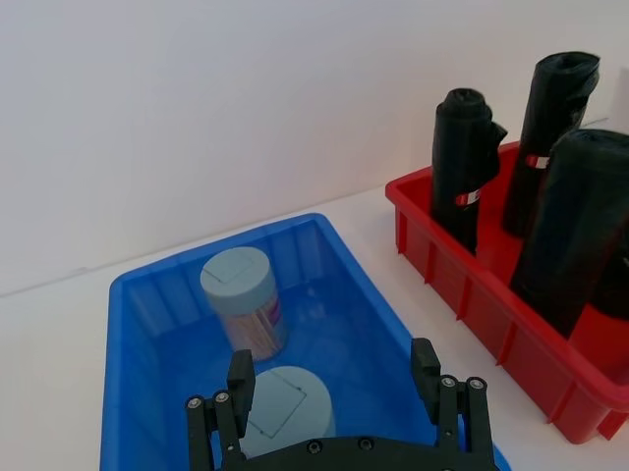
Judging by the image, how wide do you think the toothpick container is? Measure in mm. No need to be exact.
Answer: 42 mm
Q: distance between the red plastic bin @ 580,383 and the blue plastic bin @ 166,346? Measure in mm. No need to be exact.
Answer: 284 mm
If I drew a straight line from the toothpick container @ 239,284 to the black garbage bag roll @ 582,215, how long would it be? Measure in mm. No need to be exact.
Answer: 199 mm
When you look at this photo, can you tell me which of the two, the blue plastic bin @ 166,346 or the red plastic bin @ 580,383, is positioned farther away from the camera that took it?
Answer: the blue plastic bin
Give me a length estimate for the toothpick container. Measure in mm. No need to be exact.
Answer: 86 mm
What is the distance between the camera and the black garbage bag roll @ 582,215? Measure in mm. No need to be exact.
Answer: 196 mm
